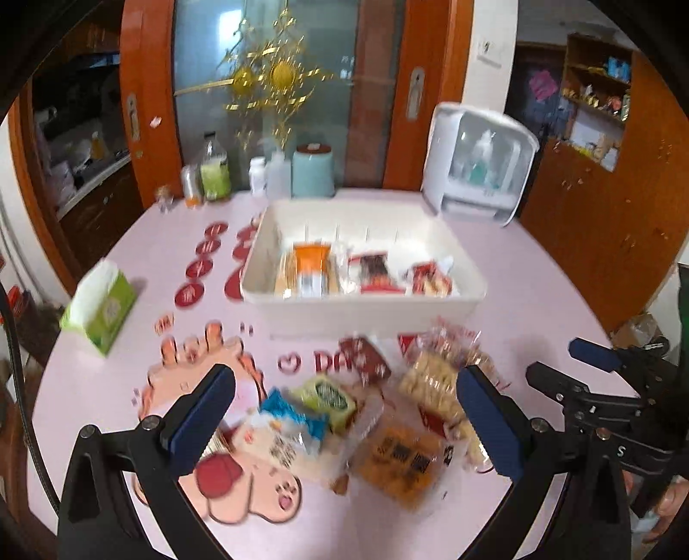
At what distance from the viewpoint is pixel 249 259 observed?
32.3cm

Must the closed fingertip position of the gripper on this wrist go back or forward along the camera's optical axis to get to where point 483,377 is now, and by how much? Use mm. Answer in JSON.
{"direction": "back", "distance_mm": 40}

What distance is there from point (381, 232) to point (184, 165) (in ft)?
1.951

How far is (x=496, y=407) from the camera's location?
0.072 meters

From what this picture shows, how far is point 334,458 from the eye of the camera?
0.753 feet

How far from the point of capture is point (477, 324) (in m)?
0.387

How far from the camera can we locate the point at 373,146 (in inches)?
26.16

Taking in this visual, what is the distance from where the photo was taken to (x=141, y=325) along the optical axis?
332mm

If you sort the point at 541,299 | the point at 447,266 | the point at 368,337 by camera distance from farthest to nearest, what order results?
the point at 541,299 → the point at 447,266 → the point at 368,337

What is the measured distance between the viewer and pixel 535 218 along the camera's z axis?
1738mm

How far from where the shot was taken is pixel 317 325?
1.078ft

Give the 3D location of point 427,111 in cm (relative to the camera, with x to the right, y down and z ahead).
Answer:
(23.3, -49.4, 57.4)

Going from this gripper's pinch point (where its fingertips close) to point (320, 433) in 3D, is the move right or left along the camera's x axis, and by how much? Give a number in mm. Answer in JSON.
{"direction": "left", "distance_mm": 22}

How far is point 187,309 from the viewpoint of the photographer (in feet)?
1.202

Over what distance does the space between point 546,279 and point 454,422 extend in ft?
1.531

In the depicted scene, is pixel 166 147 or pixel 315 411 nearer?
pixel 315 411

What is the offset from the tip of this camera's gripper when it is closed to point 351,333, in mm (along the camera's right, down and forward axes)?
(11, 19, 215)

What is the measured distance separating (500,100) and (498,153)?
0.751 feet

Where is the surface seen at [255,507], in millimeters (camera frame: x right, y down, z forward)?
(-88, 218, 191)

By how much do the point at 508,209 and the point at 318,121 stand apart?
557 millimetres

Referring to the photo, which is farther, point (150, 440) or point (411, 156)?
point (411, 156)

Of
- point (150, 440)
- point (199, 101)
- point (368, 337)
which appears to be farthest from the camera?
point (199, 101)

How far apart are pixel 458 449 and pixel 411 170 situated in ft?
2.351

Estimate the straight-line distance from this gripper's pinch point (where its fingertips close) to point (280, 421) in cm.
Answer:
14.9

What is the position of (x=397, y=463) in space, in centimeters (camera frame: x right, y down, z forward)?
(5.1, 15.9, 20.4)

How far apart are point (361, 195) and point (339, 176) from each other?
0.361 ft

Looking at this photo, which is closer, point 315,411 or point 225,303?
point 315,411
